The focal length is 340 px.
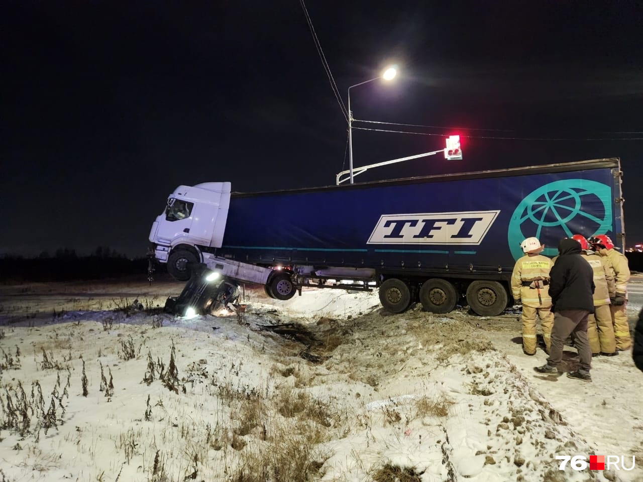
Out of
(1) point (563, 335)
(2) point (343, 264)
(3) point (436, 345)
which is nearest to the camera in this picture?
(1) point (563, 335)

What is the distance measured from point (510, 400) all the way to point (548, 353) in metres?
1.62

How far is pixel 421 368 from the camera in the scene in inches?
238

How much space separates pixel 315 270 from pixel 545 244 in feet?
20.8

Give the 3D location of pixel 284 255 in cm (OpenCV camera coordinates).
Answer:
(-122, 47, 1131)

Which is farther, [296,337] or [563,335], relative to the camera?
[296,337]

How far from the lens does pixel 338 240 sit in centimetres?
1036

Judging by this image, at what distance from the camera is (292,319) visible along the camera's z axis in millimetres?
12453

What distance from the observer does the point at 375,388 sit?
5934mm

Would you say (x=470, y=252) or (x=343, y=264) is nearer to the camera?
(x=470, y=252)

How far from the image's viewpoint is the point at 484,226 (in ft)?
27.5

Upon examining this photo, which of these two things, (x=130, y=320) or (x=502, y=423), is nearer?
(x=502, y=423)

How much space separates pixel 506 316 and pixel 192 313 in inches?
333

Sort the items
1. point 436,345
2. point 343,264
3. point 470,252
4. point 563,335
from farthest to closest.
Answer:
point 343,264, point 470,252, point 436,345, point 563,335

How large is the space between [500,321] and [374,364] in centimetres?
346

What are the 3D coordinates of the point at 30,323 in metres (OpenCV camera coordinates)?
(-8.14, 2.30, 9.59)

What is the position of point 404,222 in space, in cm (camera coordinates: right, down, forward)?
(224, -50, 930)

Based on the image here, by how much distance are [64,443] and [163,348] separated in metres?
3.19

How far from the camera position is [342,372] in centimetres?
665

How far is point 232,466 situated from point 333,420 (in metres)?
1.52

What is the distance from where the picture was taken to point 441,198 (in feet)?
29.2

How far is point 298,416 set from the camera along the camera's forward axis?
15.5 feet

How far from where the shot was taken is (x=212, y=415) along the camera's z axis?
4.57 m
